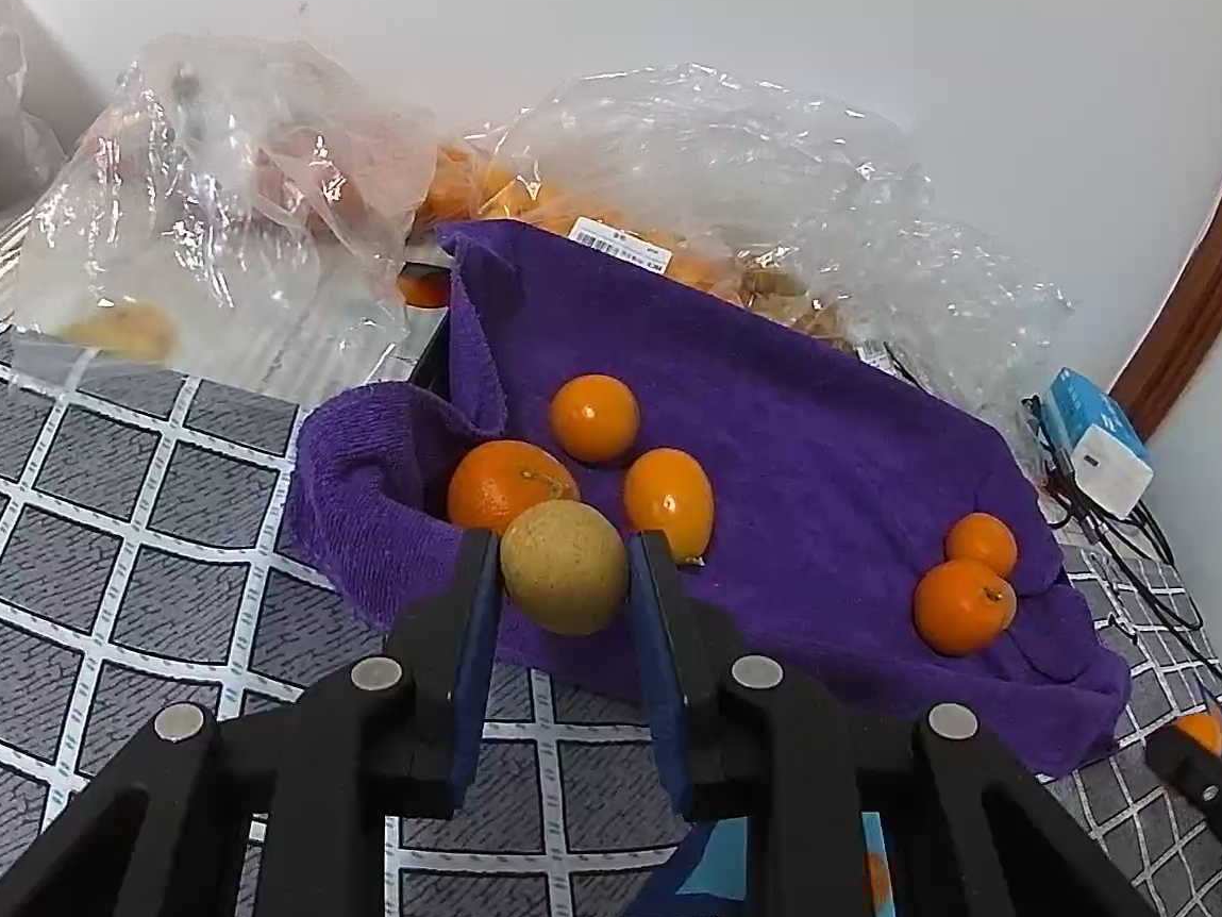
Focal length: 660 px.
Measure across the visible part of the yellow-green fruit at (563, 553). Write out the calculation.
Real size ≈ 2.4 cm
Edge pixels: (563, 500), (563, 634)
Apparent size = 634 − 500 = 134 px
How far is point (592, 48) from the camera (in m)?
0.393
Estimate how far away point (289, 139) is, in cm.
26.9
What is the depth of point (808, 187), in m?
0.403
